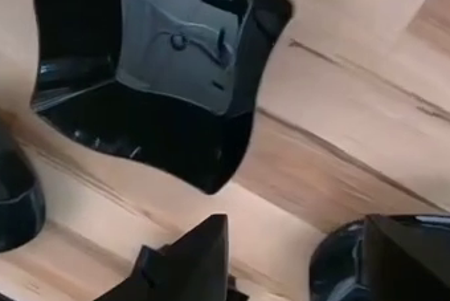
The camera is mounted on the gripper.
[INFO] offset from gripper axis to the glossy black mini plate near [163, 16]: left by 49mm and up by 48mm
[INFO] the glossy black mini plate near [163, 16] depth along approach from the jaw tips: 79mm
